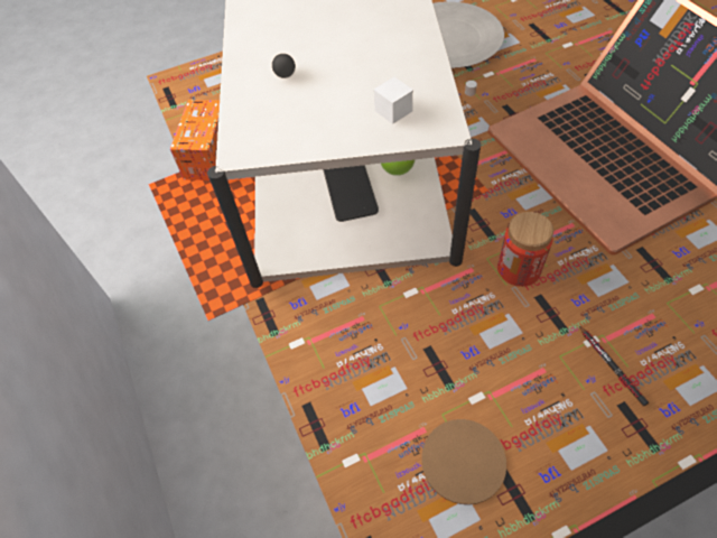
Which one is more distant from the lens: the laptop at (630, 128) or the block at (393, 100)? The laptop.
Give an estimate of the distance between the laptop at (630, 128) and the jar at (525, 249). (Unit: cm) 40.1 centimetres.
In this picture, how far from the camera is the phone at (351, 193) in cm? 96.0 centimetres.
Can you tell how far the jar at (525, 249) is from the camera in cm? 79.5 centimetres.
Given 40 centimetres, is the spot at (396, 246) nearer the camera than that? No.
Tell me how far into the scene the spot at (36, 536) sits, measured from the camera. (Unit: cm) 72.1 centimetres.
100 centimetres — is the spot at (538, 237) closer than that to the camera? Yes.
